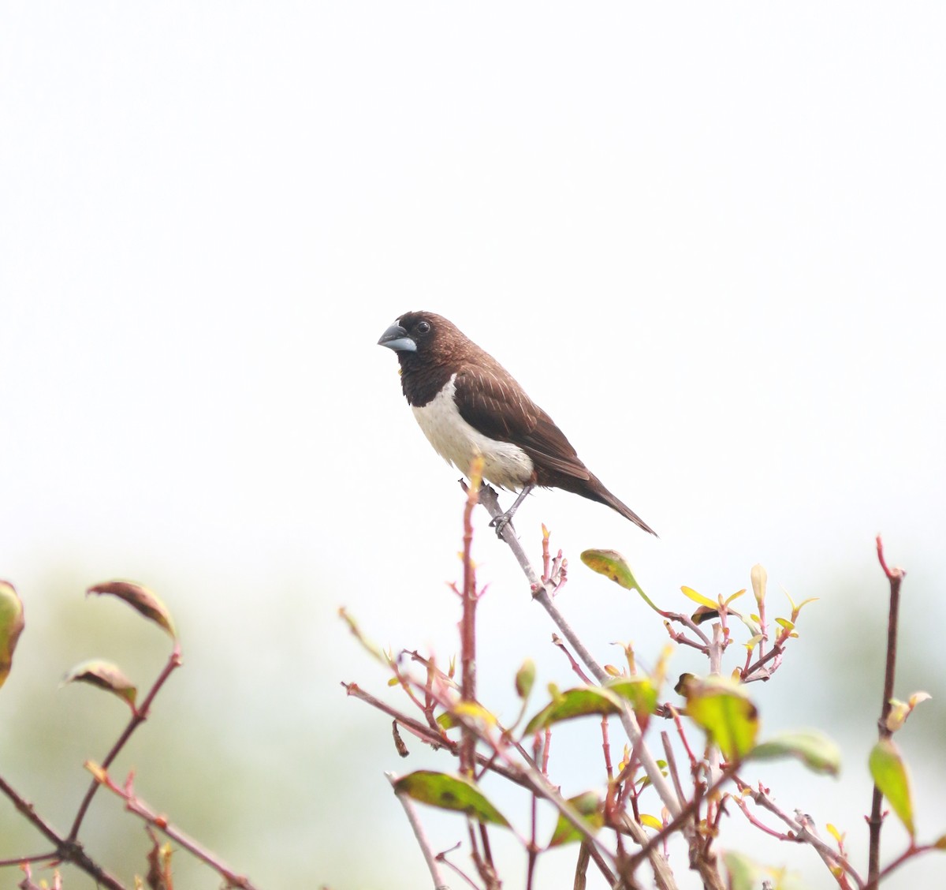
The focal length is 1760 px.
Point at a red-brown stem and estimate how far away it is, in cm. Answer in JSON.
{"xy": [468, 630], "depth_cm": 53.3}
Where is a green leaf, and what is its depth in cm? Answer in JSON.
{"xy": [449, 794], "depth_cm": 55.0}
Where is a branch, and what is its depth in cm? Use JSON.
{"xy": [582, 653], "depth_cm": 64.2}
